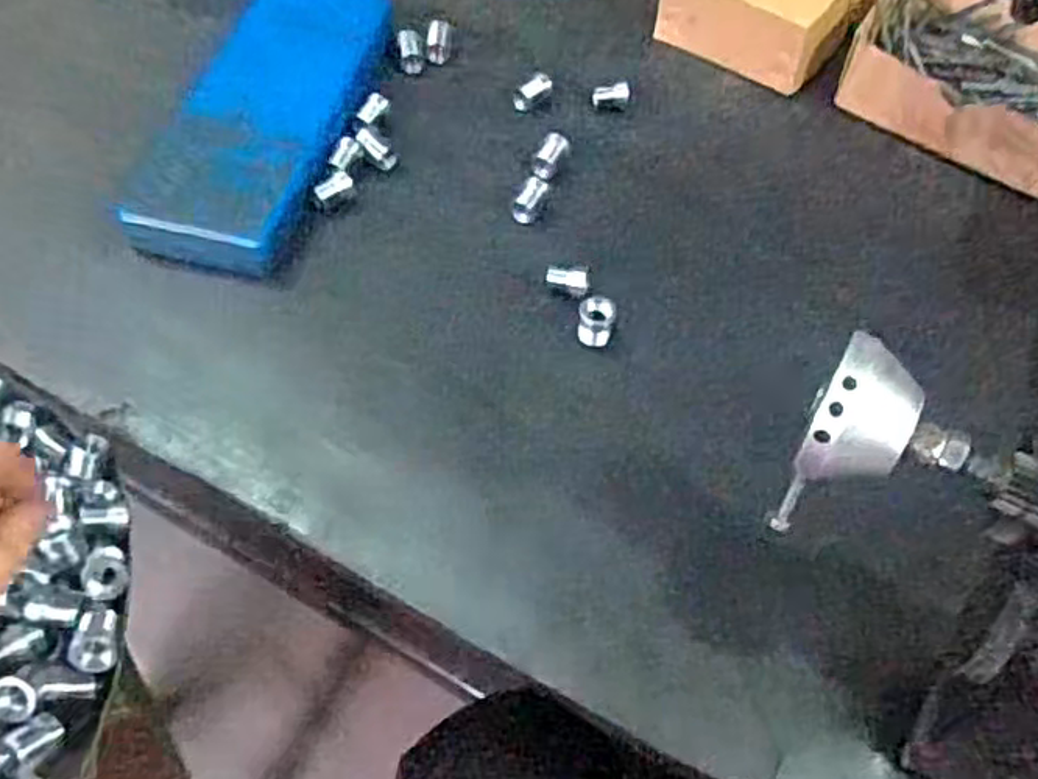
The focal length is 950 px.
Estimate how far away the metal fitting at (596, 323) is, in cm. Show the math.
Opposite edges: (596, 295), (596, 350)
Real size: about 3.1 cm
Size in pixels = 350 - 295 = 55 px
Distance = focal length * real size / size in pixels = 950 * 3.1 / 55 = 53.5 cm
